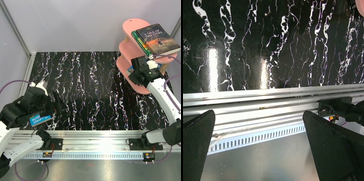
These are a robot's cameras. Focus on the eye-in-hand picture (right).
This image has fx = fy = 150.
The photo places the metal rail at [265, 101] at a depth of 18 inches.
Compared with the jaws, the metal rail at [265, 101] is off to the right.
